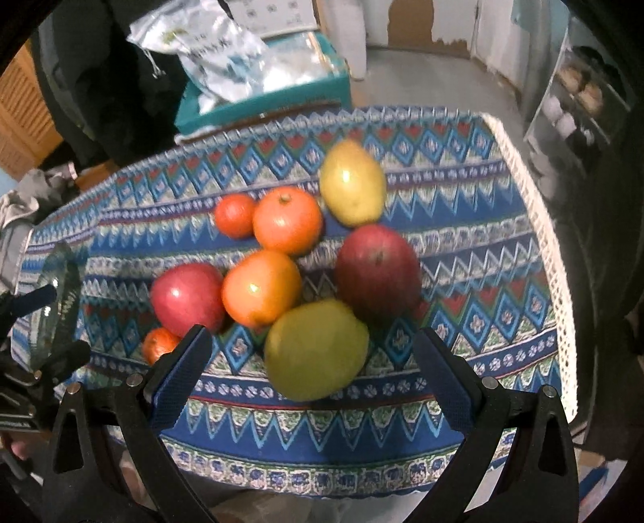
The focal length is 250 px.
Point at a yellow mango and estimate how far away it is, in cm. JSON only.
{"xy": [353, 182], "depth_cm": 19.5}
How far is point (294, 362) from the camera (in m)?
0.147
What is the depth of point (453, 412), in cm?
6.6
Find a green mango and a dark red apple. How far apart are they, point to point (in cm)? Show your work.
Green mango: pixel (316, 348), depth ≈ 14.6 cm
Dark red apple: pixel (377, 272), depth ≈ 16.7 cm
Gap in the image plane ≈ 6.3 cm
Depth gap = 16.7 - 14.6 = 2.1 cm
Distance = √(gap in the image plane² + depth gap²) = √(6.3² + 2.1²) = 6.6 cm
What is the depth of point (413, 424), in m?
0.156
